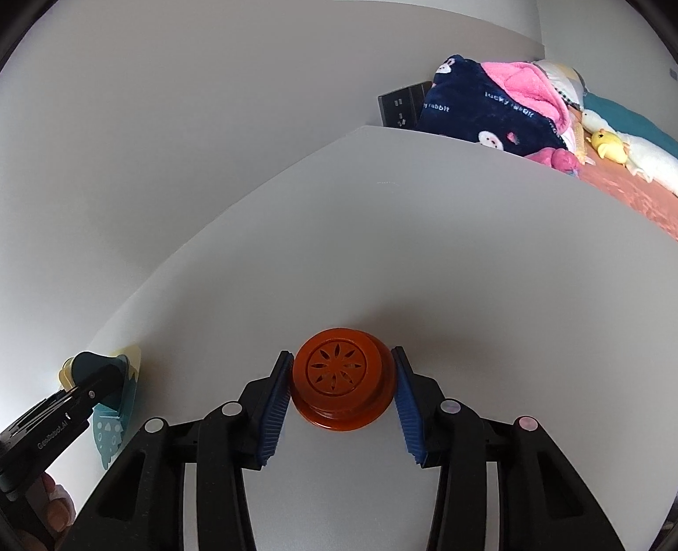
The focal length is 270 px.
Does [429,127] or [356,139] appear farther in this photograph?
[429,127]

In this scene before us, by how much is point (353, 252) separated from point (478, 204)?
0.111 m

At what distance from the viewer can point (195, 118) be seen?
0.708 feet

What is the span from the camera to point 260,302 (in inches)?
7.20

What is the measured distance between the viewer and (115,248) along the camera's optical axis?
209 millimetres

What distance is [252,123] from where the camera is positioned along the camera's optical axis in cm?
26.4

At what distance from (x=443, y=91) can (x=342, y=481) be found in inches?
19.93

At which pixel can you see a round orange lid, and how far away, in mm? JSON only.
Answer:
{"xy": [343, 384], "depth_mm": 92}

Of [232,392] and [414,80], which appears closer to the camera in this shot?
[232,392]

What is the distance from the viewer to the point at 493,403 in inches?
4.06

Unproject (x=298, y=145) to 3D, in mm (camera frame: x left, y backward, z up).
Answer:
(52, -319, 169)

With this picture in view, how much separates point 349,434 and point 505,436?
0.075 metres

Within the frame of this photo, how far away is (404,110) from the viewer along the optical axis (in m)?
0.407

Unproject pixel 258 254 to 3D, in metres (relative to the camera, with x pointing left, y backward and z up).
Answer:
(0.067, -0.220, 0.018)

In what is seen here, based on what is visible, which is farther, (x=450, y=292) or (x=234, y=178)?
(x=234, y=178)

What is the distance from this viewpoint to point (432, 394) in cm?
8.0

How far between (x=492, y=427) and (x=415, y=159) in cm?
26.5

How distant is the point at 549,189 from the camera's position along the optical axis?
0.187 metres
